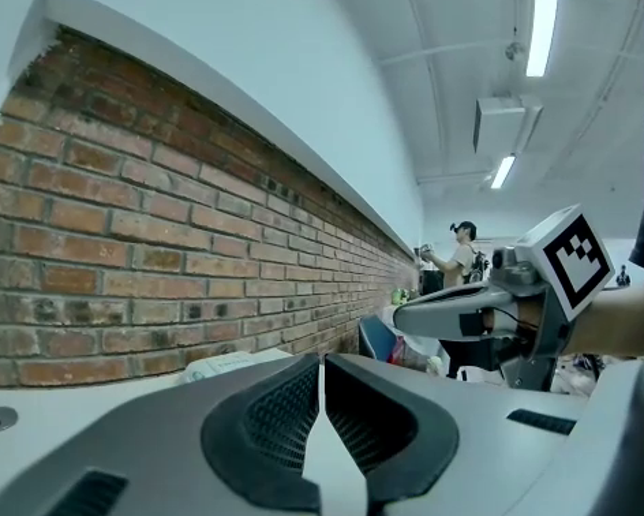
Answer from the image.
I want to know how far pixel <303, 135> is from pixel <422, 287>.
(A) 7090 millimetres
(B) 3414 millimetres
(B)
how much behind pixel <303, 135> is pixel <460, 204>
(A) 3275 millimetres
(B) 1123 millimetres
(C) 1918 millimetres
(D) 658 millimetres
(A)
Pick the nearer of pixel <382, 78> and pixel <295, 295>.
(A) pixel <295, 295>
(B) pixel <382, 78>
(A)
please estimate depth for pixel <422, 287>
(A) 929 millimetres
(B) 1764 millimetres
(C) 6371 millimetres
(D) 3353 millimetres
(D)
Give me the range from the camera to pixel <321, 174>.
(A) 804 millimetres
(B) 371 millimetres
(A)
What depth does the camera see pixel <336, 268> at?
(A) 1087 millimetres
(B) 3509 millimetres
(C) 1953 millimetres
(A)
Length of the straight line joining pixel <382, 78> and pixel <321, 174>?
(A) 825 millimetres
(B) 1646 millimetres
(B)
